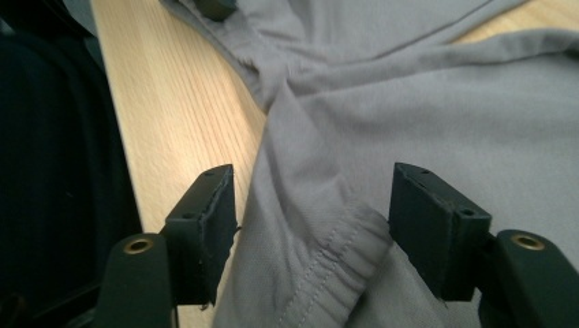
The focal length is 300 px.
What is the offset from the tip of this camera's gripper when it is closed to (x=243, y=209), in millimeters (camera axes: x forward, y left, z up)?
(1, 26, -11)

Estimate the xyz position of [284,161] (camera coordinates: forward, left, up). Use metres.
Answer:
(0.121, 0.002, 0.001)

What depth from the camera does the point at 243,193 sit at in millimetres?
118

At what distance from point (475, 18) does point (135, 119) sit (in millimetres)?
191

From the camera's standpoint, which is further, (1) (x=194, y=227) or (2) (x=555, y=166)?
(2) (x=555, y=166)

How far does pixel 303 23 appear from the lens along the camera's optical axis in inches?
6.76

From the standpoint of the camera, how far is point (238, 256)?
0.333ft

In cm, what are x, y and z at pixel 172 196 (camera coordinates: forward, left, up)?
(11.7, 4.6, -1.3)

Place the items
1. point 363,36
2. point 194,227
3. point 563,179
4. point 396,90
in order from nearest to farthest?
point 194,227, point 563,179, point 396,90, point 363,36

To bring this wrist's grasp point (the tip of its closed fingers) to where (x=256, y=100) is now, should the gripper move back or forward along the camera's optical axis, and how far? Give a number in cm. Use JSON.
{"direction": "forward", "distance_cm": 3.3}

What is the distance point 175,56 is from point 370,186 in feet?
0.408

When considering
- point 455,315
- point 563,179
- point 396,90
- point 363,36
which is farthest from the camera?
point 363,36

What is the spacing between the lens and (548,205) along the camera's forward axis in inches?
4.35

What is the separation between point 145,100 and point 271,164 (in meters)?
0.078

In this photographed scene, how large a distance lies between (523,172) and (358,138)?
6.8cm

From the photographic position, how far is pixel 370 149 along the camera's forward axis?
0.122 metres

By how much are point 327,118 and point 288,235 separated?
58 mm

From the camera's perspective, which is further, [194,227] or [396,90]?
[396,90]

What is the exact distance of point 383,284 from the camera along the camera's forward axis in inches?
3.90

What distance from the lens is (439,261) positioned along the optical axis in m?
0.072

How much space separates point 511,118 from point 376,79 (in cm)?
6.4

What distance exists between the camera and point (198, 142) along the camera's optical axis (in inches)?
5.39

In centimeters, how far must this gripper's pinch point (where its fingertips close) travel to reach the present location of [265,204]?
2.0

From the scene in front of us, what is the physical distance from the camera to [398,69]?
16.1 cm

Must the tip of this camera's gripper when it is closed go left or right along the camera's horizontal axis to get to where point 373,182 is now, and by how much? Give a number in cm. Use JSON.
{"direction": "right", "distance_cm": 2.3}

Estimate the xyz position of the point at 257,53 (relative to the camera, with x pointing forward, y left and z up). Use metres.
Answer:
(0.163, 0.017, 0.060)
